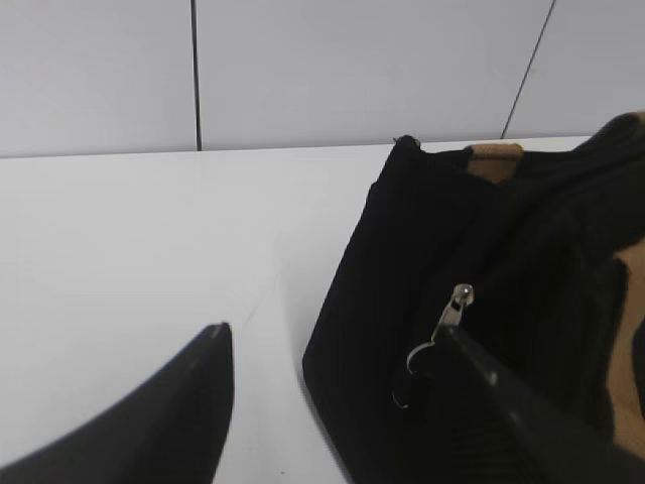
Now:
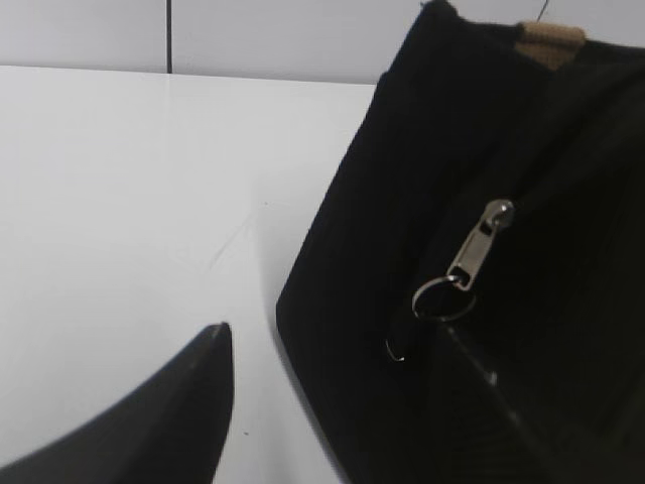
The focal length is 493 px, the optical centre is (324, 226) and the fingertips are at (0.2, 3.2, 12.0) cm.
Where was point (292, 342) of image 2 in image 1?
[318, 393]
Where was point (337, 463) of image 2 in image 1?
out of view
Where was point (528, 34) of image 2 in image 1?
[477, 154]
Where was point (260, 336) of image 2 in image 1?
[290, 387]
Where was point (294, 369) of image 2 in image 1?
[321, 417]
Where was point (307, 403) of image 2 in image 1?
[334, 447]
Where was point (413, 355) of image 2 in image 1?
[413, 404]
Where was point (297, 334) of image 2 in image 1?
[321, 386]
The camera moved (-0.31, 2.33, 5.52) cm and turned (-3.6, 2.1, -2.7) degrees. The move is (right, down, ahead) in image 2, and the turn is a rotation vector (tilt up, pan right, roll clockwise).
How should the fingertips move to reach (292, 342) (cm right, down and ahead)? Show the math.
In image 1: (318, 393)
Lens distortion: small
Without the rotation = (318, 393) rotated by (3.6, -2.1, 2.7) degrees = (293, 358)
Disparity in y = 358 - 342 = 16 px
Pixels from centre = 358 - 226 = 132 px
Depth = (focal length × move down - pixels from centre × move ahead) / disparity = (493 × 2.33 - 132 × 5.52) / 16 = (1148.69 - 728.64) / 16 = 420.05 / 16 = 26.3 cm
Right of the camera = (x - centre x) × depth / focal length = (292 - 324) × 26.3 / 493 = -1.7 cm
Down from the camera = (y - centre y) × depth / focal length = (342 - 226) × 26.3 / 493 = 6.2 cm
From the fingertips = (right, down, depth) - fingertips = (-1.7, 6.2, 26.3) - (0.2, 3.2, 12.0) = (-1.9, 3.0, 14.3) cm
Is that point where the fingertips would close? no
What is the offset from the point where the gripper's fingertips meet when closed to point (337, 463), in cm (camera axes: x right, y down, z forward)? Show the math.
In image 1: out of view, so can't triangulate
Estimated depth ≈ 23.3 cm
Right of the camera ≈ 0.6 cm
Down from the camera ≈ 11.0 cm
From the fingertips = (right, down, depth) - fingertips = (0.6, 11.0, 23.3) - (0.2, 3.2, 12.0) = (0.4, 7.8, 11.3) cm
Is that point where the fingertips would close? no
